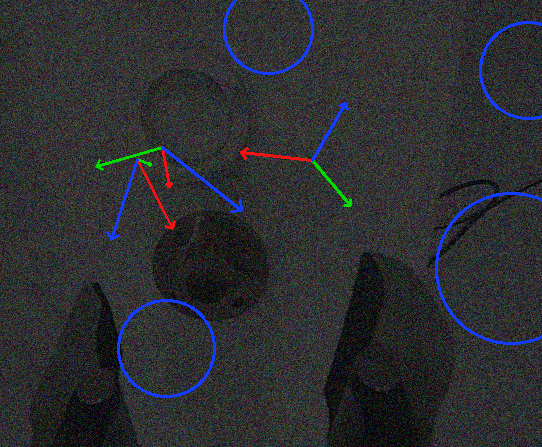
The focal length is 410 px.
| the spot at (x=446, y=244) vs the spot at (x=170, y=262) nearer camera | the spot at (x=170, y=262) |
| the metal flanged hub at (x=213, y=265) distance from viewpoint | 187 mm |
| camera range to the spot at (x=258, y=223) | 200 mm |
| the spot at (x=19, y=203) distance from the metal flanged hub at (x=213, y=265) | 101 mm |
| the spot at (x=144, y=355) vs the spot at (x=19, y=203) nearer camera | the spot at (x=19, y=203) |
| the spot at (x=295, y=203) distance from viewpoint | 197 mm |
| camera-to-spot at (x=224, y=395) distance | 239 mm |
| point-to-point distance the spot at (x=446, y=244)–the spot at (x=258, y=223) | 693 mm |
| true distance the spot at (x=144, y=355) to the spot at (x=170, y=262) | 70 mm |
